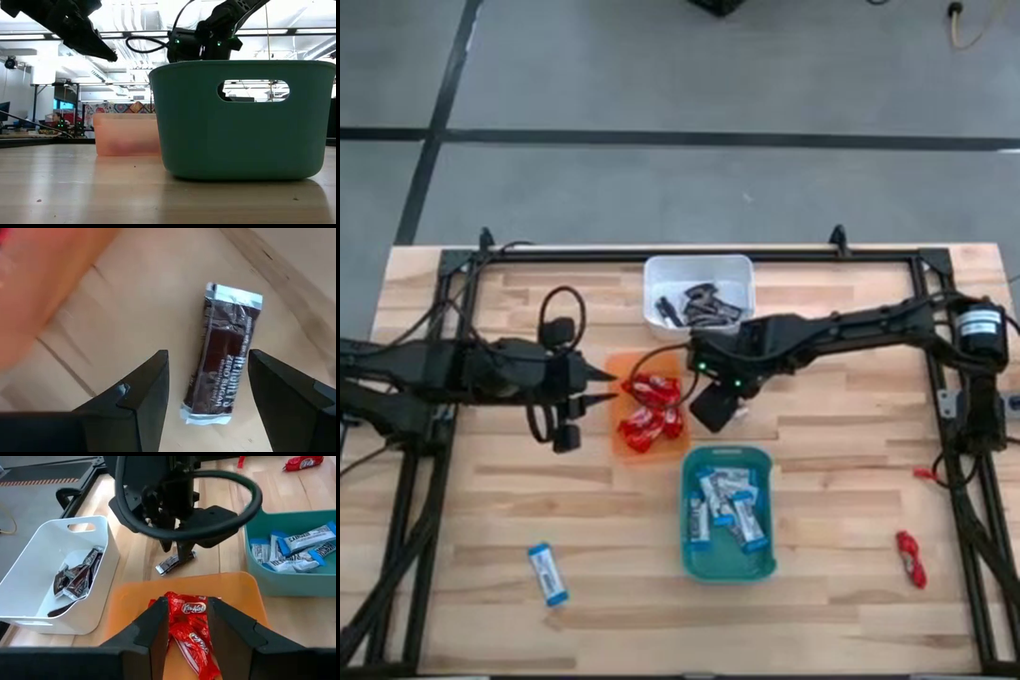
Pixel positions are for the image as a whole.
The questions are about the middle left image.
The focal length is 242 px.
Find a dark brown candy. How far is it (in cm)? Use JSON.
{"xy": [222, 350], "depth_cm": 12.4}
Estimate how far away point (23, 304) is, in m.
0.100
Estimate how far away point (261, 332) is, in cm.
13.3
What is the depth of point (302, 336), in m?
0.132
